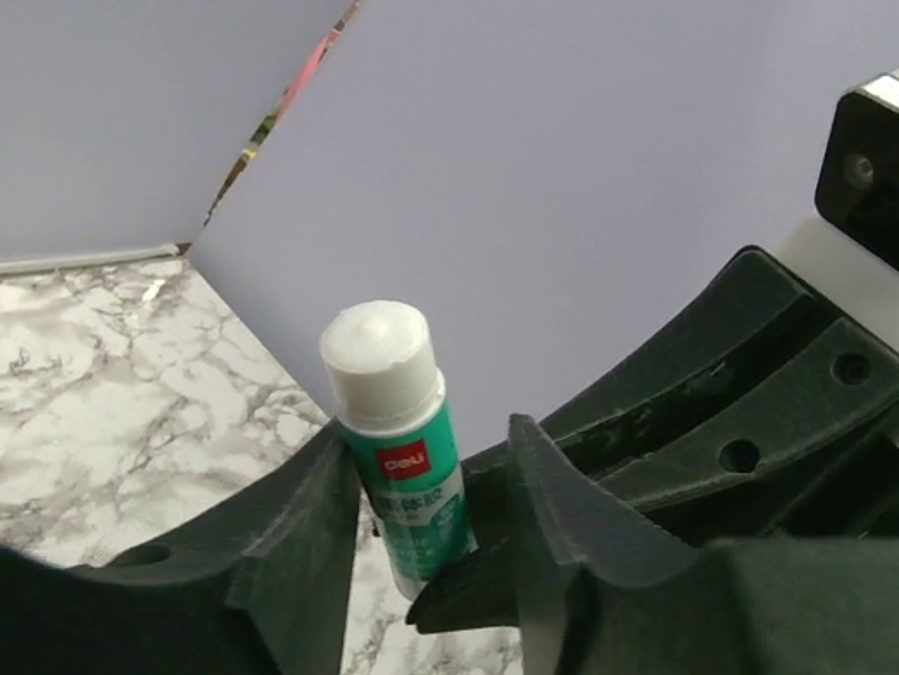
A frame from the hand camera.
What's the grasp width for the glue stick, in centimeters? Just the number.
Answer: 1.8
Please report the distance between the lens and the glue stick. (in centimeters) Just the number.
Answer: 10.8
